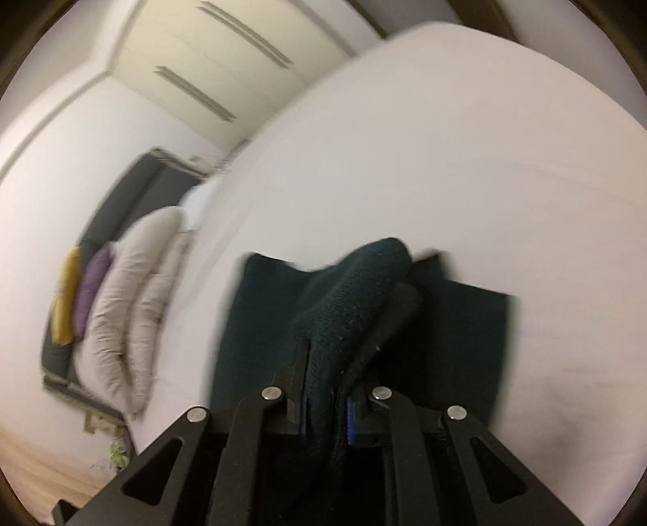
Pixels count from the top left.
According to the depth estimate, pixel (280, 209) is 55.8 centimeters from the camera.
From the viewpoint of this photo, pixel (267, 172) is 76.9 centimeters away.
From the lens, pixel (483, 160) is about 24.2 centimeters away.
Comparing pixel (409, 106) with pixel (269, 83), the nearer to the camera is pixel (409, 106).
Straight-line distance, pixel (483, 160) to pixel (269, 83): 242.9 centimeters.
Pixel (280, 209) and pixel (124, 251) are 83.8 centimeters apart.
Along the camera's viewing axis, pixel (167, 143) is 188.2 centimeters out.
